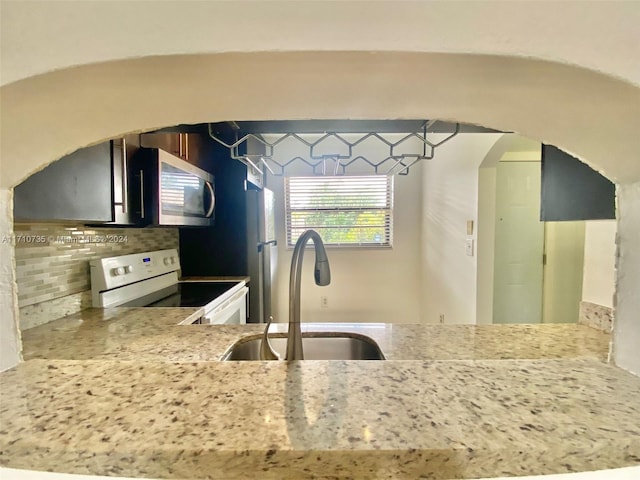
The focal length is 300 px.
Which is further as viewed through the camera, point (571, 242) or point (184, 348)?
point (571, 242)

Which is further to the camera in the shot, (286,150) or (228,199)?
(286,150)

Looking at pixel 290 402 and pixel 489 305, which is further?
pixel 489 305

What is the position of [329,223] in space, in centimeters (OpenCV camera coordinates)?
(12, -21, 375)

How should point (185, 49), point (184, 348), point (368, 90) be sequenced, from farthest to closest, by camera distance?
point (184, 348) > point (368, 90) > point (185, 49)

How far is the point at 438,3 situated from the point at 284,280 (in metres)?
3.50

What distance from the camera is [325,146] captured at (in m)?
3.62

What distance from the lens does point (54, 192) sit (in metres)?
0.94

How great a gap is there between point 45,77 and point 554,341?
1.41 meters

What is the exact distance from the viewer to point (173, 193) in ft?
5.47

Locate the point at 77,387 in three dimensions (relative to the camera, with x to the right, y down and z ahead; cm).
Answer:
(-43, 26, 52)

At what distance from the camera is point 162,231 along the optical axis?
2301 mm

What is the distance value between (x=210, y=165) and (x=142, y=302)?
1246 millimetres

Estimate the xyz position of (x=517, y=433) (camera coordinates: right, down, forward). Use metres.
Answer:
(0.28, 0.27, 0.42)

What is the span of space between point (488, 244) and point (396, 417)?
7.03 ft

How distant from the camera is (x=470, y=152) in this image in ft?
7.75

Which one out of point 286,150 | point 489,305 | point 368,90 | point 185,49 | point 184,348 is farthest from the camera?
point 286,150

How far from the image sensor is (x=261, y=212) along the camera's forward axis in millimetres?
2596

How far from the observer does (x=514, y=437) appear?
414mm

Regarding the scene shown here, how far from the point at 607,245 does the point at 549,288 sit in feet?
5.85

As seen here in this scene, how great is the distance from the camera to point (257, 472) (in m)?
0.39

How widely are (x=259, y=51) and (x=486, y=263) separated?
2.33 meters

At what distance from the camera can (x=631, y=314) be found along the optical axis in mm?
548
